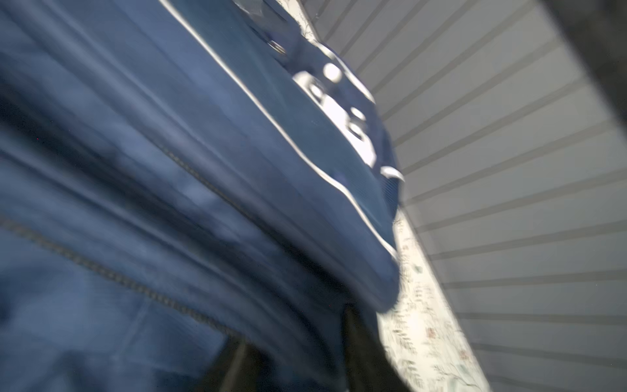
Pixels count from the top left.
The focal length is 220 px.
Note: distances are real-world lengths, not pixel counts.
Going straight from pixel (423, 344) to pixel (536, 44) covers 0.417 meters.
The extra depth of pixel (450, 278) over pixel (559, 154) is 0.124 meters.
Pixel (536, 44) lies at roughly 0.288 meters from the camera.
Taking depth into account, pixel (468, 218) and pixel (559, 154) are 0.136 meters apart.
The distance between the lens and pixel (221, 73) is 0.084 meters.
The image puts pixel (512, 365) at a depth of 0.359 meters.
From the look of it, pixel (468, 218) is 0.376 meters from the camera.
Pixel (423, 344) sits 0.331 meters from the camera.
